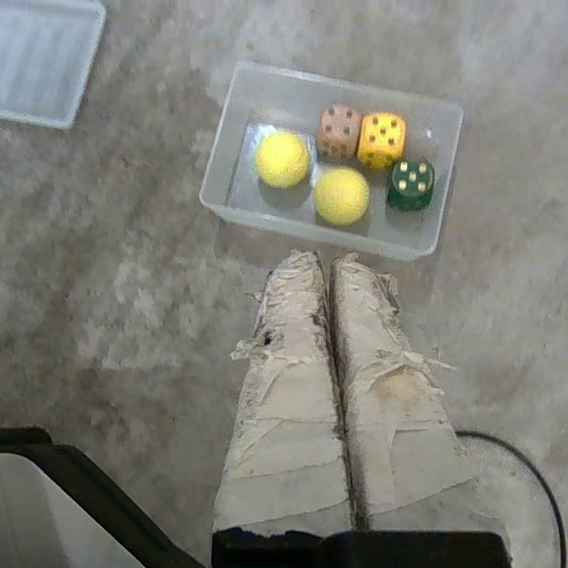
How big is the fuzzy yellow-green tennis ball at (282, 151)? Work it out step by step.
True size ≈ 6.4 cm
Edges: (282, 131), (282, 187)
Size in the image = 187 - 131 = 56 px
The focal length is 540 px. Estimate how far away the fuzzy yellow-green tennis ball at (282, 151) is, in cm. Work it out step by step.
Depth = focal length · true size / size in the image = 540 · 6.4 / 56 = 61.7 cm
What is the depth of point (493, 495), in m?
0.605
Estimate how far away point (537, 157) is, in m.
0.662
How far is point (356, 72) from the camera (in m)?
0.696
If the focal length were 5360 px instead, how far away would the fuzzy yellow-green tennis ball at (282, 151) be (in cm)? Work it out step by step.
Depth = focal length · true size / size in the image = 5360 · 6.4 / 56 = 612.6 cm
